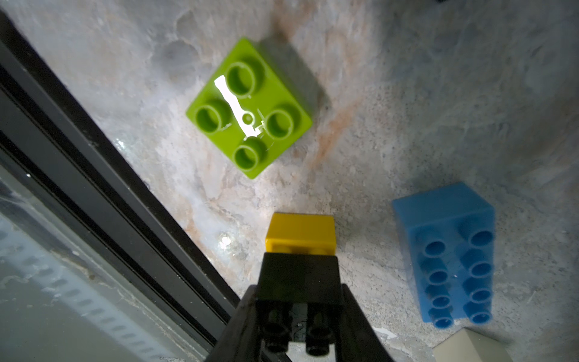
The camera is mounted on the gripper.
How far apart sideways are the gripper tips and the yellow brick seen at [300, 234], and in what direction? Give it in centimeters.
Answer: Right 0.2 centimeters.
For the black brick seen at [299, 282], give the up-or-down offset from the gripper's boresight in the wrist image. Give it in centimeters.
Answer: Up 2.1 centimeters.
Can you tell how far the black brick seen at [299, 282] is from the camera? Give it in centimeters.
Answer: 7.7 centimeters.
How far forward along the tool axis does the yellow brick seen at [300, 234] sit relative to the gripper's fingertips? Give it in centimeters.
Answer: 1.0 centimeters.
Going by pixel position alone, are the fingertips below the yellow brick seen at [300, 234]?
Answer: Yes.
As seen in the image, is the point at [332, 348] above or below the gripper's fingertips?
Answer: Below.
